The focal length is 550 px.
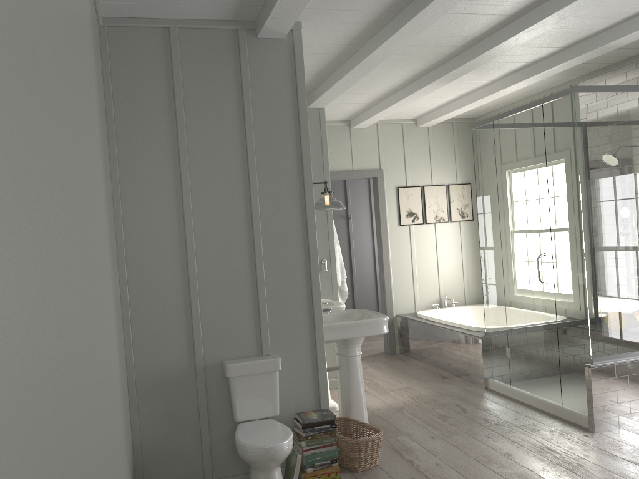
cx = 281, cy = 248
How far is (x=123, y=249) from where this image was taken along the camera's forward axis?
311 cm

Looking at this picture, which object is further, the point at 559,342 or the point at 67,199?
the point at 559,342

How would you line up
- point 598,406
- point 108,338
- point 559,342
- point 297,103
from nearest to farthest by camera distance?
point 108,338
point 297,103
point 598,406
point 559,342

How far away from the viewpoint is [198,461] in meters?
3.21

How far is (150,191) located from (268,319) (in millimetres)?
1024

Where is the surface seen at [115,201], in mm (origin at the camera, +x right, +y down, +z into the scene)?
(-930, -261, 3097)

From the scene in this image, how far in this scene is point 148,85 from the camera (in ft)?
10.3

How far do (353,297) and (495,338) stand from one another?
3.13 meters

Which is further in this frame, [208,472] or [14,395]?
[208,472]

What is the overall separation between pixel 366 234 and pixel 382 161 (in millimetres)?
1597

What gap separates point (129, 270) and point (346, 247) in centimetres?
501

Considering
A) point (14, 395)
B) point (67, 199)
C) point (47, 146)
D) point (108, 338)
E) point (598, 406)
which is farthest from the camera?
point (598, 406)

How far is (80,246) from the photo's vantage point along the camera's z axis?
1271 millimetres

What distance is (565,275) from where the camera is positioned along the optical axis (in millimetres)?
3957

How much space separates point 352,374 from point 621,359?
6.15ft

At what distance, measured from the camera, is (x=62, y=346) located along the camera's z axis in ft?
2.91

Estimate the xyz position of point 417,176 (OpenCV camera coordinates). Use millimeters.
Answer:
(1647, -865, 6631)

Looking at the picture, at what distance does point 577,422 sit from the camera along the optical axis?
3928mm

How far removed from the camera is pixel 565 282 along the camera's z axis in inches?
156

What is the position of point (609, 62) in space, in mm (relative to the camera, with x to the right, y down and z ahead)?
(2831, -1604, 4751)

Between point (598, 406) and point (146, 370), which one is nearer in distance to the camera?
point (146, 370)

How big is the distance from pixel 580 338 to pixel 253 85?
283 cm

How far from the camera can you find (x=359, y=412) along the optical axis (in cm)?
383
